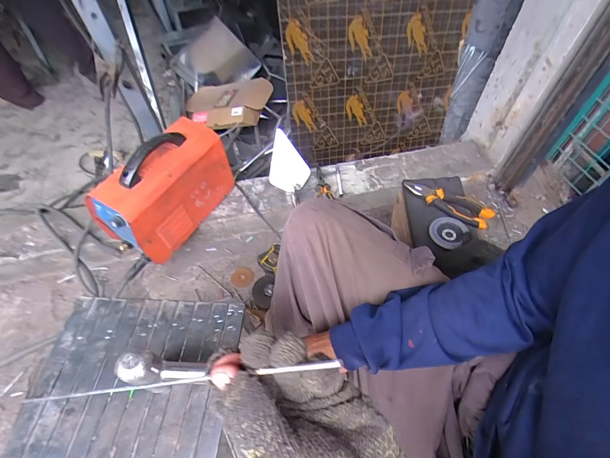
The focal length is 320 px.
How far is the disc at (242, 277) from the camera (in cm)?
94.0
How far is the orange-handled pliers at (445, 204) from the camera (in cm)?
69.5
